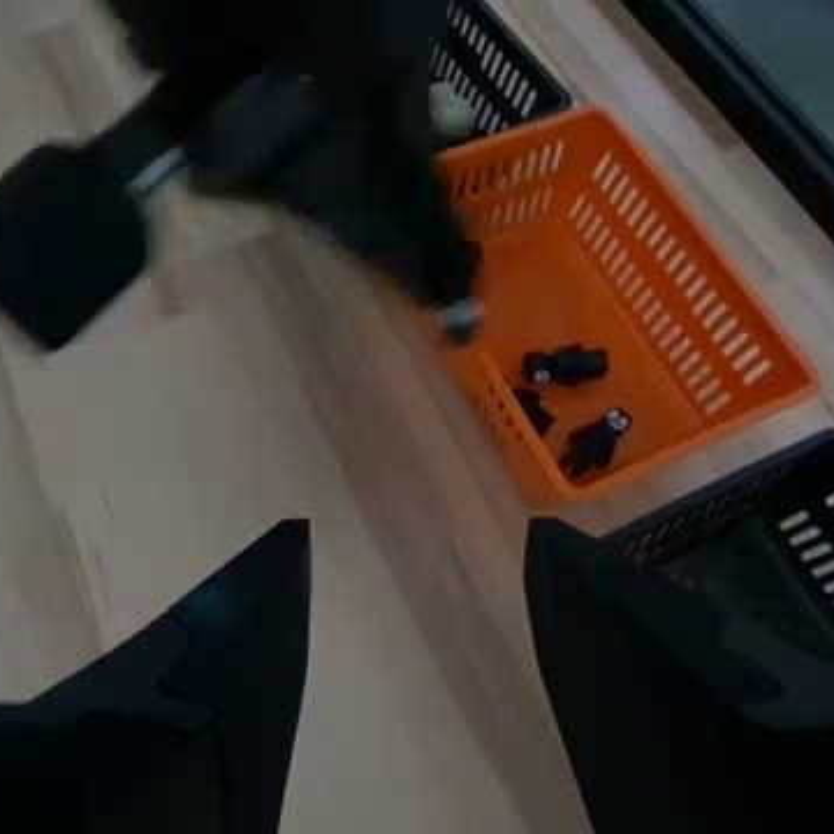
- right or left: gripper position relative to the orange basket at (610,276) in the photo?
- Left
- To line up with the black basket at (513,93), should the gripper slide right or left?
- Right
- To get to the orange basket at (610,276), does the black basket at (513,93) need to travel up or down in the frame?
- Down
